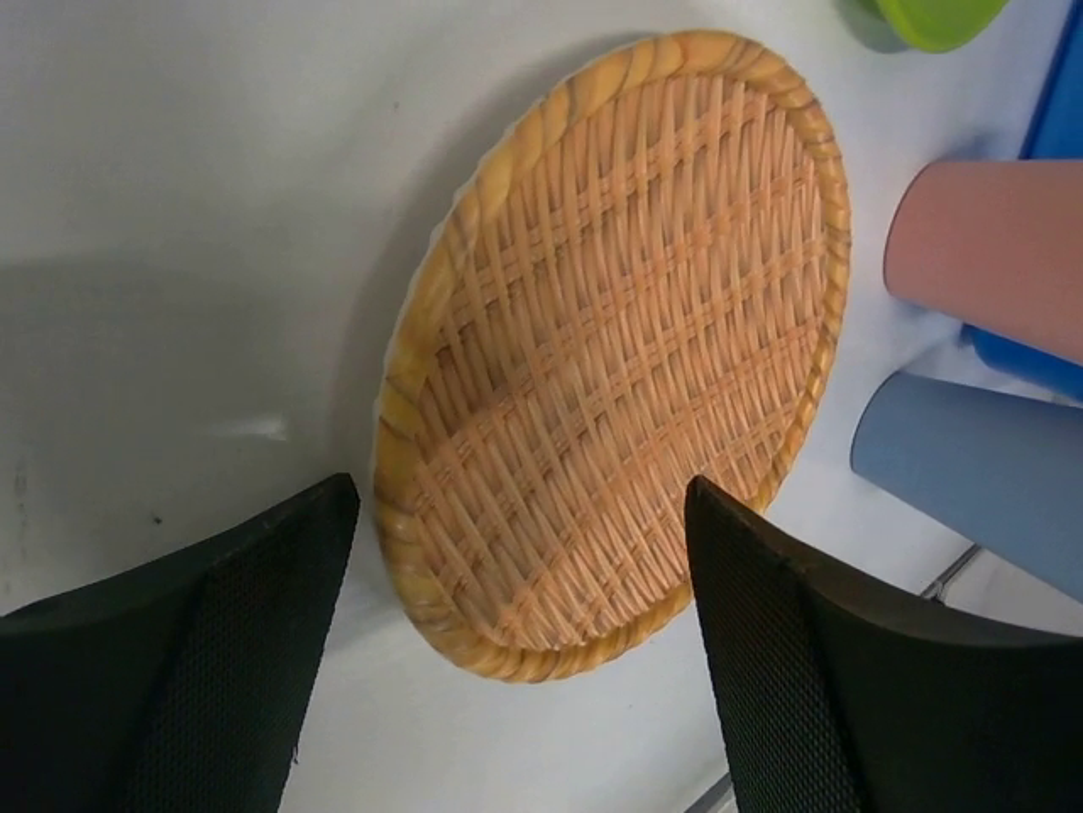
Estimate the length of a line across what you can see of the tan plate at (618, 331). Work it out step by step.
Real size ≈ 16.5 cm
Opposite edges: (457, 663), (764, 48)
Apparent size = √((764 − 457)² + (663 − 48)²) = 687 px
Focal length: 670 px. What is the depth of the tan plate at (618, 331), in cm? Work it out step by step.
Depth = focal length × real size ÷ apparent size = 670 × 16.5 ÷ 687 = 16.1 cm
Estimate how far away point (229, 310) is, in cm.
12.0
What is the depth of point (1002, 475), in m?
0.289
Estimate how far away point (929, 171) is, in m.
0.279
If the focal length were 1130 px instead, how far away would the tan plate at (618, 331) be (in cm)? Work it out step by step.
Depth = focal length × real size ÷ apparent size = 1130 × 16.5 ÷ 687 = 27.1 cm
